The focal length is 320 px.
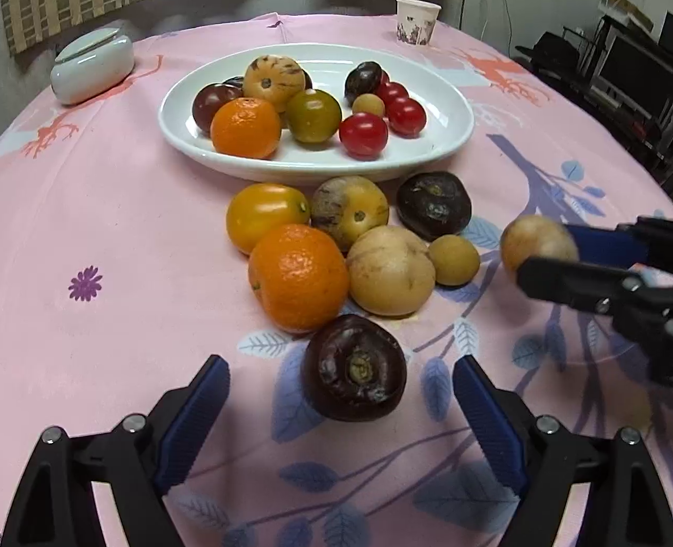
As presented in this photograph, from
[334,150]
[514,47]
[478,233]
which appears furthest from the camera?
[514,47]

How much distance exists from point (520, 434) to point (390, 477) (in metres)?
0.06

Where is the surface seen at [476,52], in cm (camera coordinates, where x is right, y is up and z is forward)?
(25.2, 39.7, 44.2)

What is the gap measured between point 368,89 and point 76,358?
0.27m

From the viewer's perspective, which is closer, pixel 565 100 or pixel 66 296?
pixel 66 296

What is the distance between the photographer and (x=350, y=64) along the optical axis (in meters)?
0.30

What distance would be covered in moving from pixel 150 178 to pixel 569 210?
329mm

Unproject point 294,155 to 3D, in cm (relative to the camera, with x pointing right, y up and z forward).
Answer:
(-2.9, 8.0, 20.9)

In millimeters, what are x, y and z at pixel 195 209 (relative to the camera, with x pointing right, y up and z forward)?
(-87, 40, 184)

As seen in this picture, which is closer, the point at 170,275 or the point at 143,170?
the point at 170,275

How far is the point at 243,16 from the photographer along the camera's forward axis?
2.557 ft

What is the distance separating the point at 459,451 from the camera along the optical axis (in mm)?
115

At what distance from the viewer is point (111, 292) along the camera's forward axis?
5.75 inches

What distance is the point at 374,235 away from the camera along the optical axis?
0.14 metres

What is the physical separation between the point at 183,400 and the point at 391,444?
8.2 cm

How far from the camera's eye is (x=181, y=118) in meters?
0.22

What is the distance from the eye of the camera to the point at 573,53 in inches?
31.31

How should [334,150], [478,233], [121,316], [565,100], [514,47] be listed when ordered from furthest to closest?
[514,47] → [565,100] → [334,150] → [478,233] → [121,316]

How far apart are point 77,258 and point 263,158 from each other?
0.465ft

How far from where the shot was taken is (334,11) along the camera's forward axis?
0.84 meters

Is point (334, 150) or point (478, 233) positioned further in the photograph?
point (334, 150)

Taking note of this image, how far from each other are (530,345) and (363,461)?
0.10 m

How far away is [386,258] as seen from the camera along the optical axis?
5.25 inches
